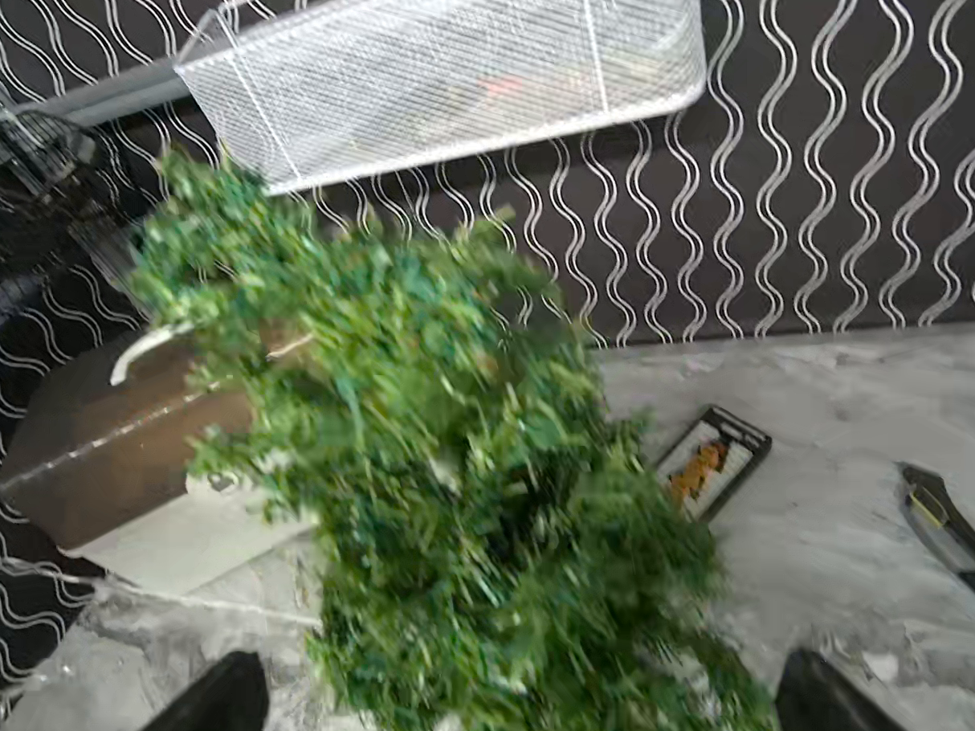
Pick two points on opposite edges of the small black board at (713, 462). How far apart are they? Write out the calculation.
Physical size: about 6.9 cm
Edges: (682, 434), (739, 484)
Apparent size = sqrt((739 - 682)^2 + (484 - 434)^2) = 76 px
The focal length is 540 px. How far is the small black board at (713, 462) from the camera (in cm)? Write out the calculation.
Depth = focal length * physical size / apparent size = 540 * 6.9 / 76 = 49.0 cm
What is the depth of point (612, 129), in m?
0.530
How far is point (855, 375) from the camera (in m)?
0.553
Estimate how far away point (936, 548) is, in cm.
41.4
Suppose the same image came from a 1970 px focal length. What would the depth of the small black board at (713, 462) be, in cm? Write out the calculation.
Depth = focal length * physical size / apparent size = 1970 * 6.9 / 76 = 178.9 cm
